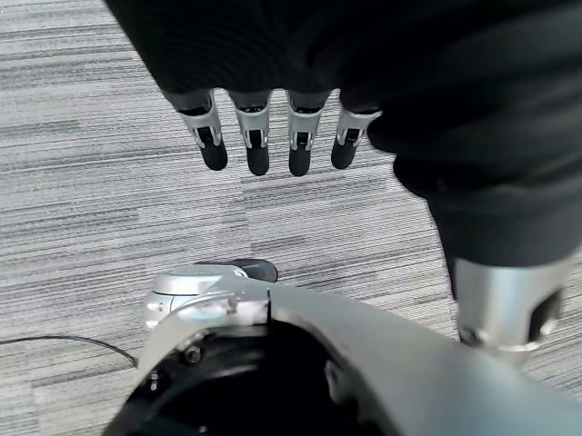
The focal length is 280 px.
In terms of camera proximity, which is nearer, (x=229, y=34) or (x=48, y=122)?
(x=229, y=34)

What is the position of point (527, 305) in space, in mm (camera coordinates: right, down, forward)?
(56, 18, 70)

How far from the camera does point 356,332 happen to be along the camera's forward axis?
0.094 m

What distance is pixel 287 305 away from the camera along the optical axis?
14.4 cm

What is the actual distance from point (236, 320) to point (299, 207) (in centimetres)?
47.2

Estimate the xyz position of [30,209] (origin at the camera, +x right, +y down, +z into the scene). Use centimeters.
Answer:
(-49.2, -4.6, 52.6)

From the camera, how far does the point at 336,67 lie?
2.49 inches

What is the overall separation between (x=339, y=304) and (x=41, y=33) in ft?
2.469

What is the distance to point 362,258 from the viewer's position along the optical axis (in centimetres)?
65.5

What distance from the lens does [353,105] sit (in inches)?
2.85

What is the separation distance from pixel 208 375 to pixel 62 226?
1.862 feet

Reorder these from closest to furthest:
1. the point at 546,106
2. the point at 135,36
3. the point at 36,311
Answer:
the point at 546,106
the point at 135,36
the point at 36,311

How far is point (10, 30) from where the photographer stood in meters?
0.510

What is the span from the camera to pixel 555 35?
0.131ft

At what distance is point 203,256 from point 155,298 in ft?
0.776

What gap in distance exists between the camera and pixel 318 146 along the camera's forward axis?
635 millimetres

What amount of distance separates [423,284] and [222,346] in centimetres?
62.7

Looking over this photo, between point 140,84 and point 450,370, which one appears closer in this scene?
point 450,370

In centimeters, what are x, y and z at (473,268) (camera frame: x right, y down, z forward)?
(4.3, 0.8, 7.0)

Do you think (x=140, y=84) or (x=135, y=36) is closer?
(x=135, y=36)

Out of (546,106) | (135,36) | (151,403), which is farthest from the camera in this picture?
(151,403)

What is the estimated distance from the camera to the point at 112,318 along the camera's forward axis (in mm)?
551

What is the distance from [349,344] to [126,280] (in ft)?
1.916
